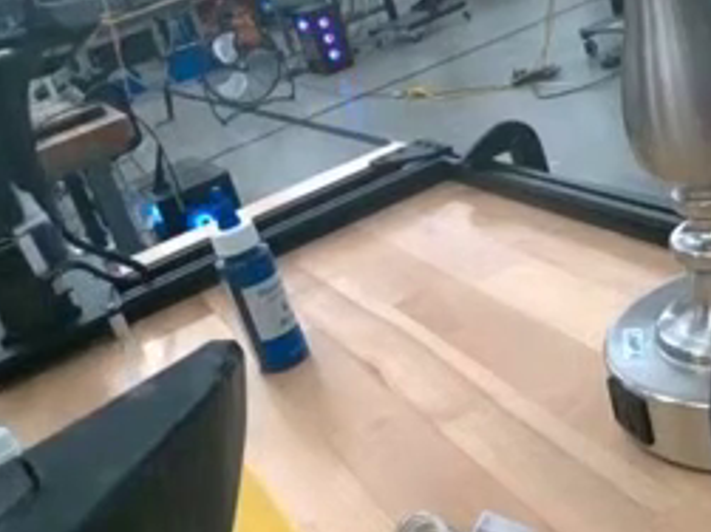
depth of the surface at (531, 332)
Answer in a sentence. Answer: The surface at (531, 332) appears at a camera distance of 52.9 cm.
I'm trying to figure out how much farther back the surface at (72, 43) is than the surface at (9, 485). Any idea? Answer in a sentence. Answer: With the surface at (9, 485) set to zero depth, the surface at (72, 43) sits at 43.1 cm.
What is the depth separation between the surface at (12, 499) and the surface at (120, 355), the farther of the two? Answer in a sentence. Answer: Taking the surface at (12, 499) as the reference, the surface at (120, 355) is farther away by 63.2 cm.
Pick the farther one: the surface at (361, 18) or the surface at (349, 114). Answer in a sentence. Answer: Ranking the surface at (361, 18) and the surface at (349, 114) by depth, the farther comes out as the surface at (361, 18).
